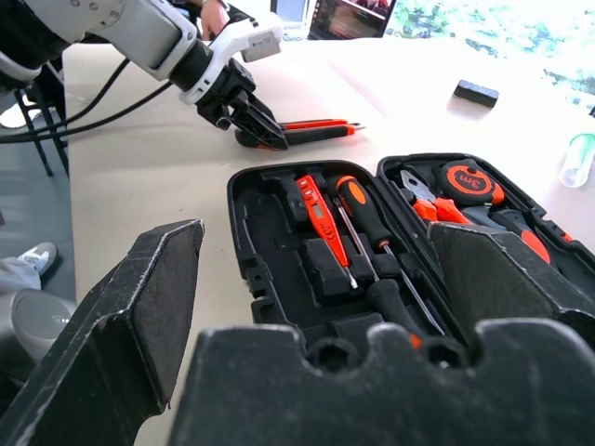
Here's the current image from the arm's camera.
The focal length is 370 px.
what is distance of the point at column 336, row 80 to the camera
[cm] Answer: Roughly 54.2cm
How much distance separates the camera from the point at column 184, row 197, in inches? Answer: Roughly 13.0in
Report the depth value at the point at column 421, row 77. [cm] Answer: Roughly 58.2cm
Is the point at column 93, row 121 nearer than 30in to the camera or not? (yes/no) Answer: Yes
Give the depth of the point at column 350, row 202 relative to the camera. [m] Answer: Roughly 0.325m
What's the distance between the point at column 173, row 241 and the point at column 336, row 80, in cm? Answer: Roughly 51.8cm
